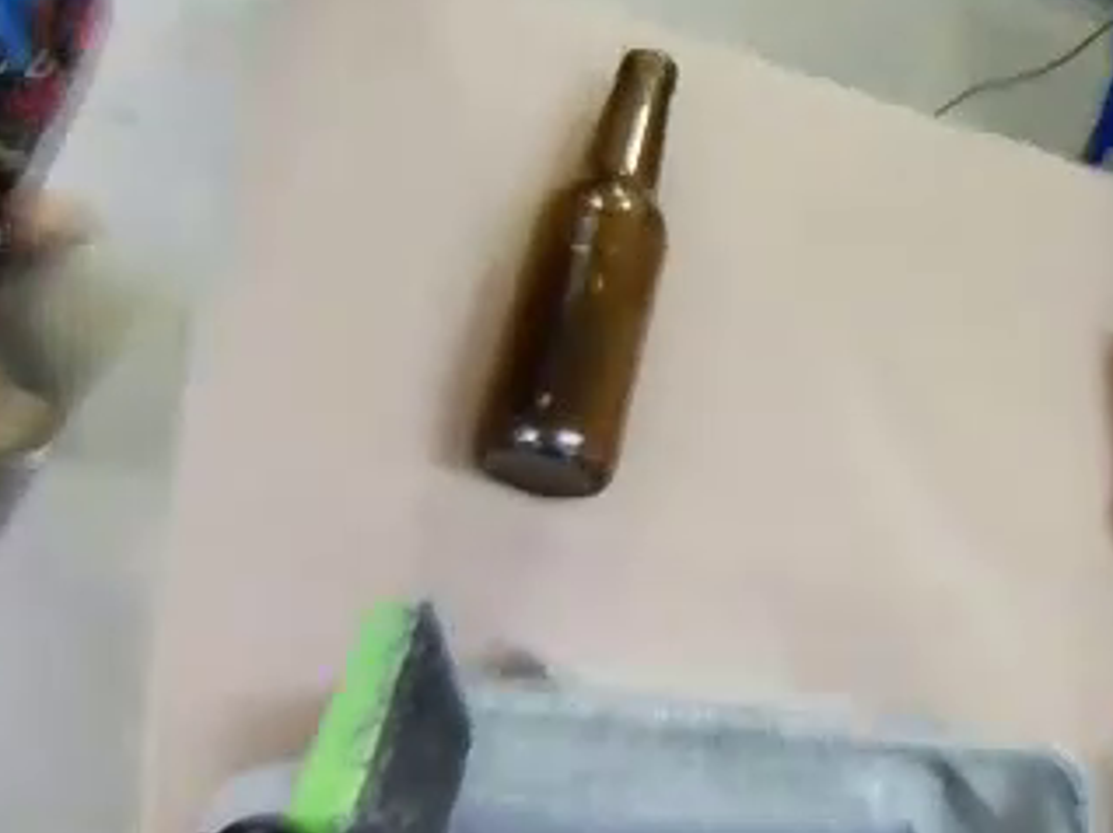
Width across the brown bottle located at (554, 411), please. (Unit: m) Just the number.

0.048

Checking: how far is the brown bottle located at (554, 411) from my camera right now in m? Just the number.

0.442

